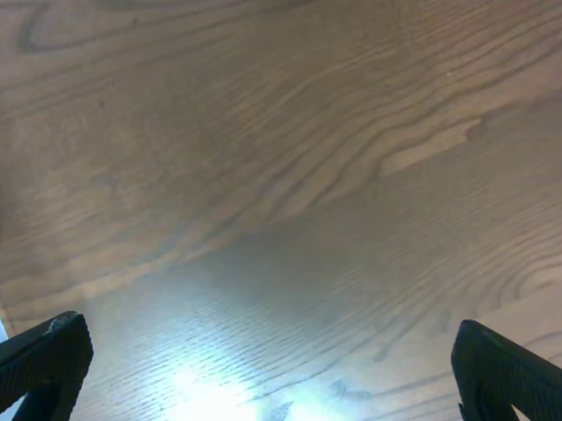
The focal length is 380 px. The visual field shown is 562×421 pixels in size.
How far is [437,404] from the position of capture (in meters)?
0.414

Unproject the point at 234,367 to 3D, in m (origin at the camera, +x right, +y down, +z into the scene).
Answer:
(-0.048, 0.164, 0.393)

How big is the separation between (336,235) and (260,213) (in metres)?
0.082

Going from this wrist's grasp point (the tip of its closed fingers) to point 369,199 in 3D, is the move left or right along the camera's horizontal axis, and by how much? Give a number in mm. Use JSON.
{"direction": "right", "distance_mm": 95}

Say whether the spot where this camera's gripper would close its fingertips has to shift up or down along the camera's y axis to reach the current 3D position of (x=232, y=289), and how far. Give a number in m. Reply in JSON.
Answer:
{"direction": "down", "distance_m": 0.046}

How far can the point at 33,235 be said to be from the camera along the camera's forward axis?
0.368m

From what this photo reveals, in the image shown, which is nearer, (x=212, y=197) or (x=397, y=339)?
(x=212, y=197)

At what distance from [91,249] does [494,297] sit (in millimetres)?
424

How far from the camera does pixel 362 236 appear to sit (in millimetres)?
397

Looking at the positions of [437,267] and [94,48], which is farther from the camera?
[437,267]

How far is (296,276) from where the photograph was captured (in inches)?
15.48

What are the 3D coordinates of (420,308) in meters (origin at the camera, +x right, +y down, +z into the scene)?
(0.147, 0.103, 0.407)

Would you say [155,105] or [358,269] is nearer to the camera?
[155,105]

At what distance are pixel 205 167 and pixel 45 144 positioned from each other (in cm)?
16.0

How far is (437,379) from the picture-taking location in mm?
413

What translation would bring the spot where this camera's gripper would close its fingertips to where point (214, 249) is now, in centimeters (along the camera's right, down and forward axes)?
(-6.3, 0.5, 28.9)

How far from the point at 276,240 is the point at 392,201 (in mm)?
126

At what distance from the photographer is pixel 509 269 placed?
1.356ft

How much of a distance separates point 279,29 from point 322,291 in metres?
0.270

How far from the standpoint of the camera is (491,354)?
80 mm

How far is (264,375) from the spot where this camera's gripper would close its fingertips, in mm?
332

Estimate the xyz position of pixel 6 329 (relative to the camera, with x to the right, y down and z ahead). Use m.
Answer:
(-0.278, 0.121, 0.371)

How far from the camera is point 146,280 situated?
1.247 feet

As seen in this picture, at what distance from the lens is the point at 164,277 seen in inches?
15.02

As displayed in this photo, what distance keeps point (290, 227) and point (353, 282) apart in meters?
0.087
